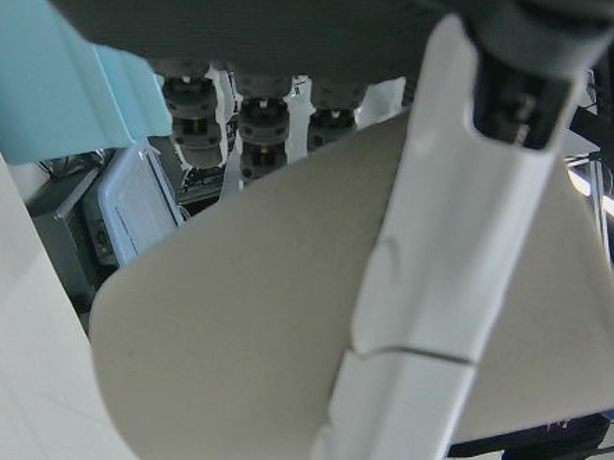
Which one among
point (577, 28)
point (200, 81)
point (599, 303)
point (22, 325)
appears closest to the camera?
point (577, 28)

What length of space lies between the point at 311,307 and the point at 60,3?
0.204 ft

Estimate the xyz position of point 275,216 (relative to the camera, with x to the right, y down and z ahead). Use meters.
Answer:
(-0.006, -0.003, 0.116)

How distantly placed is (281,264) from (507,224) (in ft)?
0.152

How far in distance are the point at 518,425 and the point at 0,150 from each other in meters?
0.448

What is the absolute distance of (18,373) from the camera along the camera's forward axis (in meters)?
0.394

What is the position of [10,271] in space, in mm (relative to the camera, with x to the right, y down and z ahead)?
(-196, 28, 413)

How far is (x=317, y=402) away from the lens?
0.113 meters

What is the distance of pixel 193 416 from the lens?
0.392 ft

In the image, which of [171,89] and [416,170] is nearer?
[416,170]

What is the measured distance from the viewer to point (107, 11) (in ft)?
0.269

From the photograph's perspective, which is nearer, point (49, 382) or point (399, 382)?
point (399, 382)

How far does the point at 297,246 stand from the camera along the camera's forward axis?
0.114m

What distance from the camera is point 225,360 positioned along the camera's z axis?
11.6cm

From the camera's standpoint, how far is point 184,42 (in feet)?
0.287

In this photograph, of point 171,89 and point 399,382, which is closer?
point 399,382

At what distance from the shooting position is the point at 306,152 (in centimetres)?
19.6

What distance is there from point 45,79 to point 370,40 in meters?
0.407

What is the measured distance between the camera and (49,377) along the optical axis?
0.428 m

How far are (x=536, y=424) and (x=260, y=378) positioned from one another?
0.159 ft

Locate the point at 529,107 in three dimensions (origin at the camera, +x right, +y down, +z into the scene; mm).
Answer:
(25, -14, 74)

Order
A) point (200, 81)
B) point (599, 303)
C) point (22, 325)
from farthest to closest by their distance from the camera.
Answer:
point (22, 325)
point (200, 81)
point (599, 303)

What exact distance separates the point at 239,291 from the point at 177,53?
45mm
